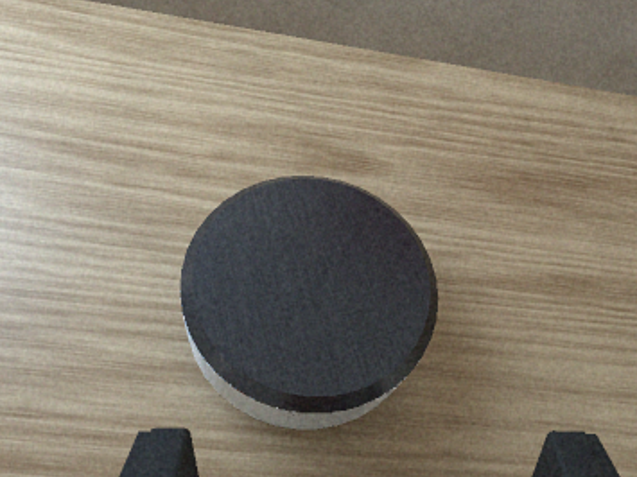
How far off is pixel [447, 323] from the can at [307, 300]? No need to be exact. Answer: Approx. 7 centimeters.
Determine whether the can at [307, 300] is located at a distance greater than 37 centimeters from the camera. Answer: No.
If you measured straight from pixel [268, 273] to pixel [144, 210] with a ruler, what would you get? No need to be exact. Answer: Approx. 7 centimeters.
